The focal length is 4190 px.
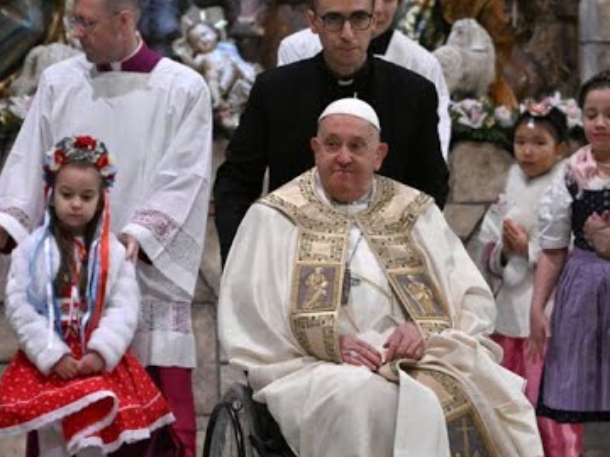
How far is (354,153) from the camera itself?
11.6m

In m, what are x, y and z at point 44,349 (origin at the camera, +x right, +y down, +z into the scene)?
(-0.82, 0.38, 13.16)

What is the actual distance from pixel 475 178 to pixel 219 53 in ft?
4.53

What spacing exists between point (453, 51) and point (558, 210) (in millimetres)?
5028

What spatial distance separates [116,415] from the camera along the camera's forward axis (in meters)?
13.2

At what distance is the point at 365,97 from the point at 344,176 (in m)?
0.86

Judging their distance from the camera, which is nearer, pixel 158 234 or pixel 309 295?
pixel 309 295

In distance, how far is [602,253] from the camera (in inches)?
517

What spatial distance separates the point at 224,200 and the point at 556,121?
12.2ft

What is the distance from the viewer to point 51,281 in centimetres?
1337

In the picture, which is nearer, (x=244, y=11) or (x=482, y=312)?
(x=482, y=312)

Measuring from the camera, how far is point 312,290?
452 inches

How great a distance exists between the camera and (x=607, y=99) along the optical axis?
1385cm

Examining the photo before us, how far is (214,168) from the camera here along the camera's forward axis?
62.8 ft

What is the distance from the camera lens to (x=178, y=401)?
14441mm

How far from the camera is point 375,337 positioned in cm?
1141

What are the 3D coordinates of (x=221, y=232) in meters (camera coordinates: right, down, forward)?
(-0.25, 0.01, 12.51)

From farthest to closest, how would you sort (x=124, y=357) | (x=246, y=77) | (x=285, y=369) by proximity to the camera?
(x=246, y=77) > (x=124, y=357) > (x=285, y=369)

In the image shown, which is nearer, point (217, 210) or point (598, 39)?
point (217, 210)

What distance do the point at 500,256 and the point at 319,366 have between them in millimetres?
5222

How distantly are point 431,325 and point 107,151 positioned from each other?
3.09 meters

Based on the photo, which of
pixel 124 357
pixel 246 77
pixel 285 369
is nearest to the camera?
pixel 285 369

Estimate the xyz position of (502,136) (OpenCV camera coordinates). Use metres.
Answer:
(0.88, -0.41, 18.60)
